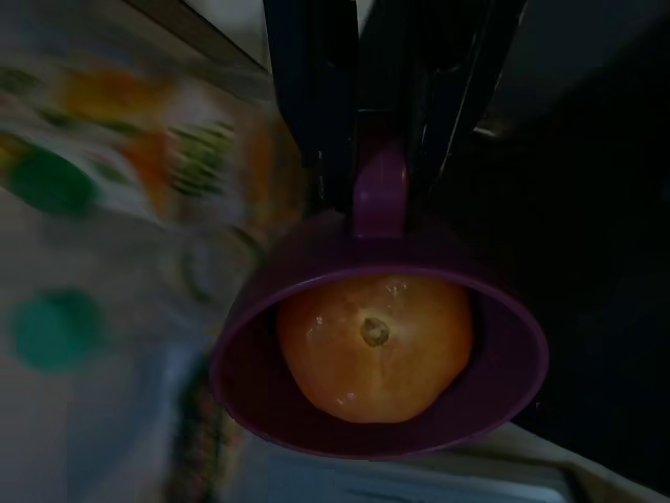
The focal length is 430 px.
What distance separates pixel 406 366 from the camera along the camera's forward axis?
0.120 metres

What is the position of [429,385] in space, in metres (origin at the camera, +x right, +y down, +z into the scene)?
(0.028, 0.040, 0.124)

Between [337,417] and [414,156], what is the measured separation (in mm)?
88

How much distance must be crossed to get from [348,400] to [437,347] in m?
0.030

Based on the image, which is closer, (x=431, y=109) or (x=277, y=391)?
(x=431, y=109)

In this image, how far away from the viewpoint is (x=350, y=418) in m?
0.129

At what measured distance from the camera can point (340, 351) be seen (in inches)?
4.73

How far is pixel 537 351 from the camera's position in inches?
4.74

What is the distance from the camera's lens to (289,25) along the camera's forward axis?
0.065m

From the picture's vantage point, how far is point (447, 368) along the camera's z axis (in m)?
0.124

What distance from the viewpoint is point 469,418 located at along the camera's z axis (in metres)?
0.137

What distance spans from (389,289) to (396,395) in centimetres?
3.3

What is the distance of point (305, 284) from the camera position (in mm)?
86

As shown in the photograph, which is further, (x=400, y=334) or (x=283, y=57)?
(x=400, y=334)

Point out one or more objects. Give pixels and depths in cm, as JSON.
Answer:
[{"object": "orange round fruit", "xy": [375, 345], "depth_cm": 11.7}, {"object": "purple cup", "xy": [251, 388], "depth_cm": 13.4}]

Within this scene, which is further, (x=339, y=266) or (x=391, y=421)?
(x=391, y=421)

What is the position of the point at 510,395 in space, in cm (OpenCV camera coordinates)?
(5.4, 4.5, 13.0)
